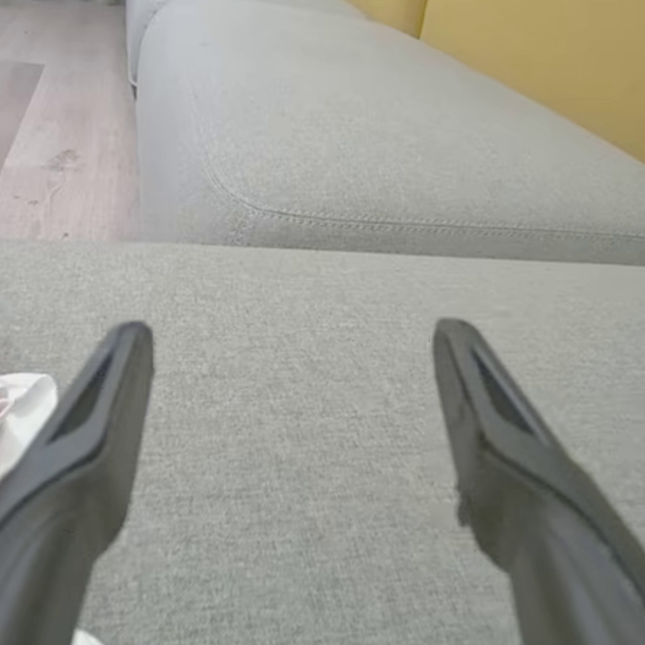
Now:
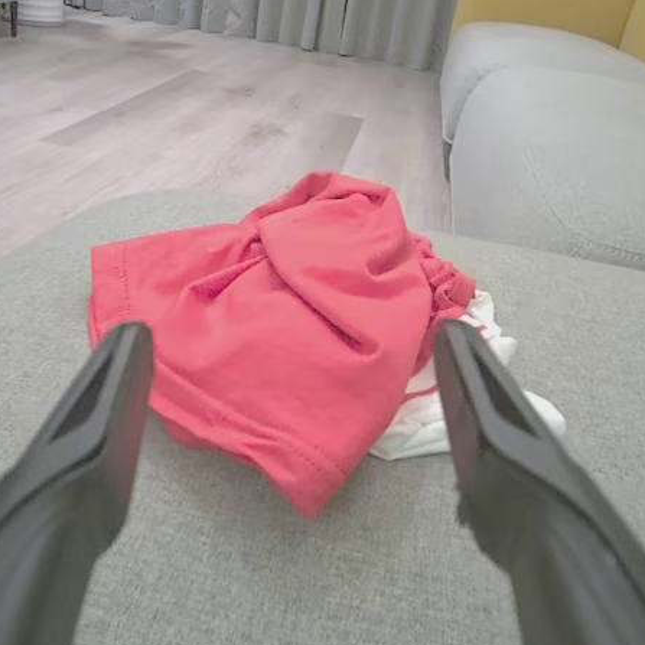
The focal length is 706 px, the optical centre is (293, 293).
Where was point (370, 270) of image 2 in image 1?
out of view
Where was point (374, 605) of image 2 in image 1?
out of view
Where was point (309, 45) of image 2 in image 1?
out of view
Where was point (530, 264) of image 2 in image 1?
[143, 285]
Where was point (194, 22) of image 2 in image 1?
out of view
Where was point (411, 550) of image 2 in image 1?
out of view
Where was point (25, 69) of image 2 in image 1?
out of view
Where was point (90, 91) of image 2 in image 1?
out of view
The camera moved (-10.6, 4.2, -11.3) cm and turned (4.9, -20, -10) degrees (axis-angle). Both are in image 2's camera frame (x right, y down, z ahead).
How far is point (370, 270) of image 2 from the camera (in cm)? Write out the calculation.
In image 1: out of view, so can't triangulate
Depth ≈ 29.3 cm
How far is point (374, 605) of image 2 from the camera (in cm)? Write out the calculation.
In image 1: out of view, so can't triangulate
Depth ≈ 20.8 cm
